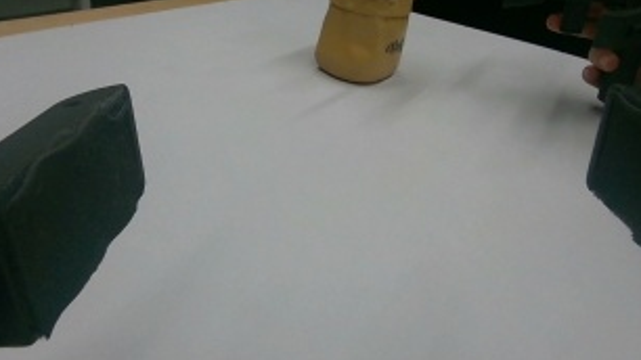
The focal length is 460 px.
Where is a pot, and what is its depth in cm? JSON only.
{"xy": [363, 30], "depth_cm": 37.5}
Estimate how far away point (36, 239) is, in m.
0.060
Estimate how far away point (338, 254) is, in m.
0.211
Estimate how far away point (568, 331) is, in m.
0.189
